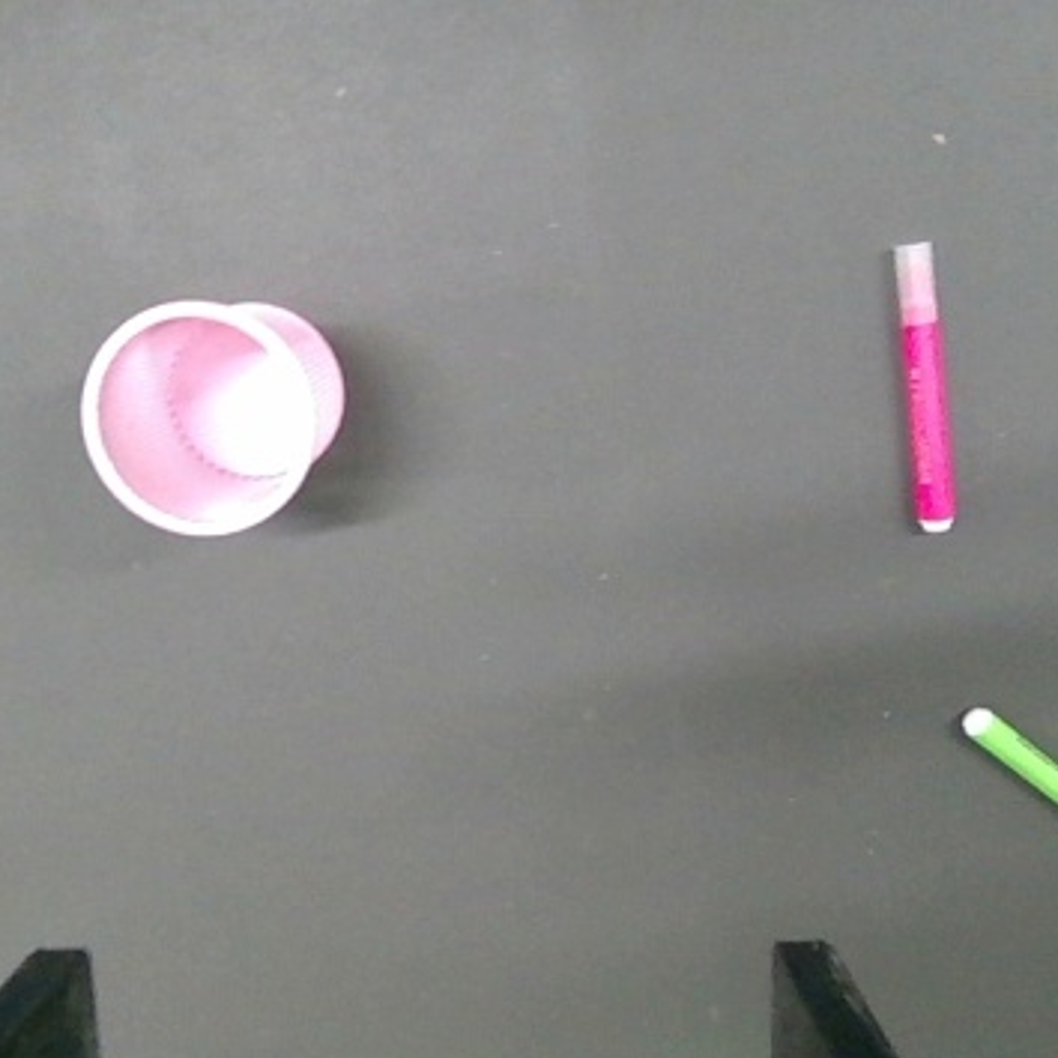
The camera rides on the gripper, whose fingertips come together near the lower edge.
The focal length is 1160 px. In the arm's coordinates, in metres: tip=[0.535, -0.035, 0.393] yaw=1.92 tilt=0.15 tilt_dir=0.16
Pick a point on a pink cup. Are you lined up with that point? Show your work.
Pink cup: pixel (213, 404)
Spot straight below the gripper: (512, 521)
Error right in the picture ≈ -0.136 m
Error up in the picture ≈ 0.058 m
Picture right, in the arm's axes = (cos(yaw), sin(yaw)) = (cos(1.92), sin(1.92)) = (-0.342, 0.940)
Picture up, in the arm's axes = (-sin(yaw), cos(yaw)) = (-0.940, -0.342)
Move = error right × picture right + error up × picture up = -0.136 × (-0.342, 0.940) + 0.058 × (-0.940, -0.342) = (-0.008, -0.148) m
New position = tip + move = (0.535, -0.035) + (-0.008, -0.148) = (0.527, -0.183) m
Length of the move = √((-0.008)² + (-0.148)²) = 0.148 m
Lined up (within 0.02 m)? 0.148 ≥ 0.02, so no
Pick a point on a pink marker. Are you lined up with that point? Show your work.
Pink marker: pixel (925, 360)
Spot straight below the gripper: (512, 521)
Error right in the picture ≈ 0.190 m
Error up in the picture ≈ 0.072 m
Picture right, in the arm's axes = (cos(yaw), sin(yaw)) = (cos(1.92), sin(1.92)) = (-0.342, 0.940)
Picture up, in the arm's axes = (-sin(yaw), cos(yaw)) = (-0.940, -0.342)
Move = error right × picture right + error up × picture up = 0.190 × (-0.342, 0.940) + 0.072 × (-0.940, -0.342) = (-0.133, 0.154) m
New position = tip + move = (0.535, -0.035) + (-0.133, 0.154) = (0.402, 0.119) m
Length of the move = √((-0.133)² + 0.154²) = 0.203 m
Lined up (within 0.02 m)? 0.203 ≥ 0.02, so no
